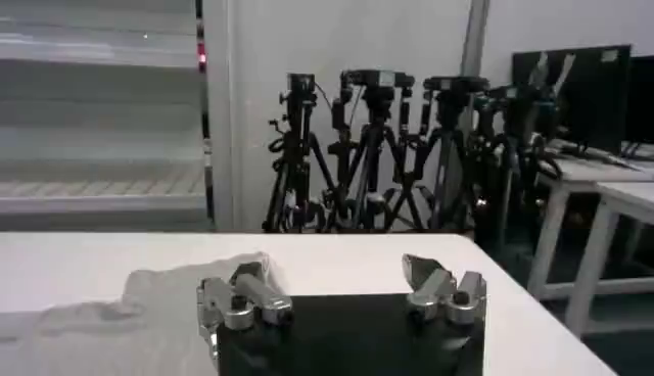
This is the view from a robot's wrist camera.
The spot at 278,201 or the spot at 394,217, farther from camera? Answer in a sentence. Ranking the spot at 278,201 and the spot at 394,217 by depth, the farther comes out as the spot at 394,217.
The spot at 498,185 or the spot at 373,61, farther from camera? Answer in a sentence. Ranking the spot at 498,185 and the spot at 373,61 by depth, the farther comes out as the spot at 373,61.
The spot at 342,18 or the spot at 506,123, farther from camera? Answer in a sentence. Ranking the spot at 342,18 and the spot at 506,123 by depth, the farther comes out as the spot at 342,18.
Compute the depth of the spot at 277,26 in camera coordinates. Answer in a sentence. The spot at 277,26 appears at a camera distance of 4.4 ft.
I'd like to know the distance between the spot at 278,201 and the spot at 498,185. Answer in a sentence. The direct distance between the spot at 278,201 and the spot at 498,185 works out to 2.6 ft.
